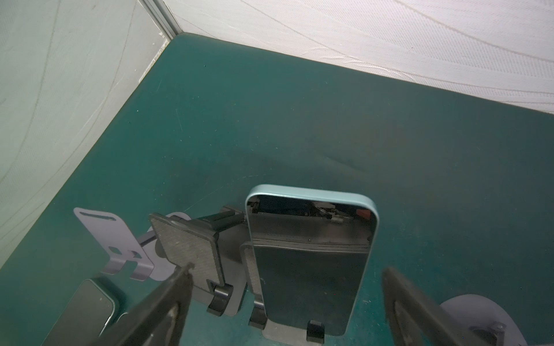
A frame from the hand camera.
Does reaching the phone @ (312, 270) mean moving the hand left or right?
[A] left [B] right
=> [B] right
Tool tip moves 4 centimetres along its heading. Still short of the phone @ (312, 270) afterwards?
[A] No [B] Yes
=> [A] No
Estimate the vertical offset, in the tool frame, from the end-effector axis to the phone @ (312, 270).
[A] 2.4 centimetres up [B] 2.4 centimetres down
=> [B] 2.4 centimetres down
